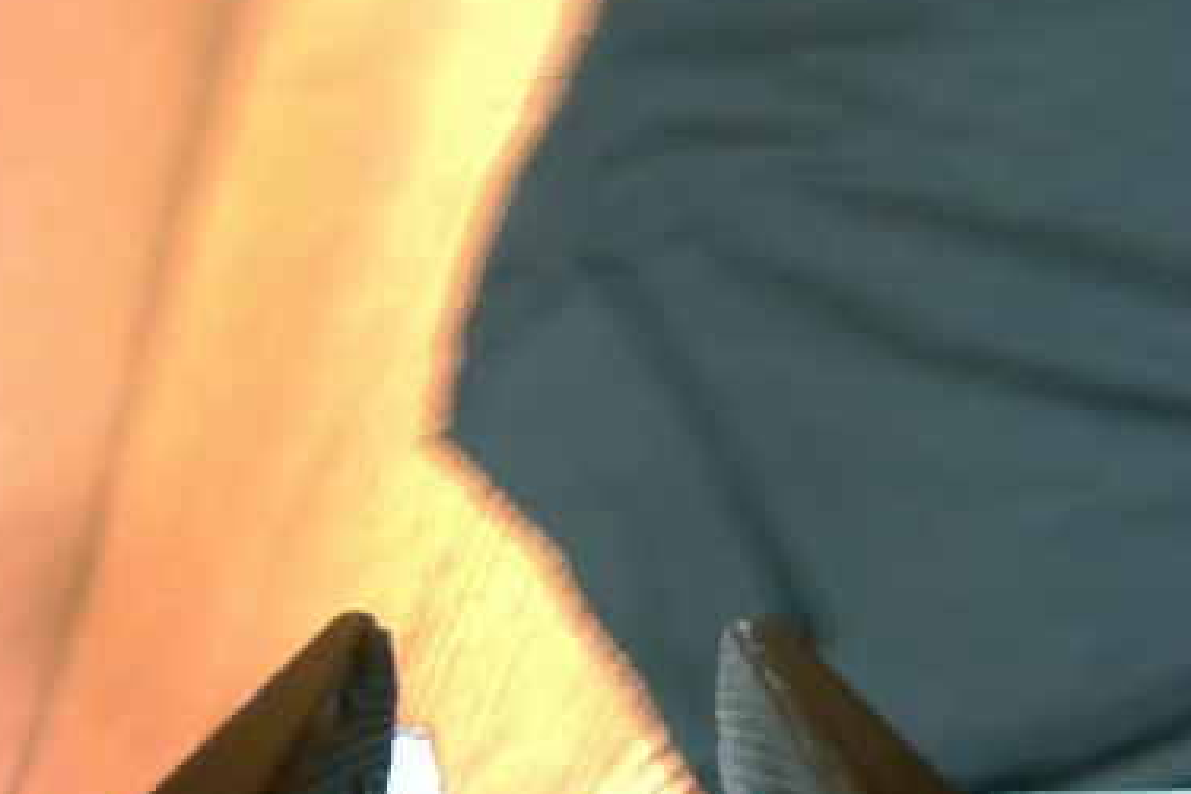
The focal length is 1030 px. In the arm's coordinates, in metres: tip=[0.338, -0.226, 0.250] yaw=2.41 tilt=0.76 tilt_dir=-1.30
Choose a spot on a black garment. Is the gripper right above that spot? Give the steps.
Black garment: at (1024, 325)
Spot straight below the gripper: (1117, 384)
Gap right in the image ~ -0.025 m
Gap up in the image ~ 0.015 m
Image right, in the arm's axes = (cos(yaw), sin(yaw)) = (cos(2.41), sin(2.41)) = (-0.744, 0.668)
Image up, in the arm's axes = (-sin(yaw), cos(yaw)) = (-0.668, -0.744)
Move = gap right * image right + gap up * image up = -0.025 * (-0.744, 0.668) + 0.015 * (-0.668, -0.744) = (0.009, -0.028) m
New position = tip + move = (0.338, -0.226) + (0.009, -0.028) = (0.347, -0.254) m
Distance to move = sqrt(0.009**2 + (-0.028)**2) = 0.029 m
Lined up (within 0.02 m)? 0.029 >= 0.02, so no
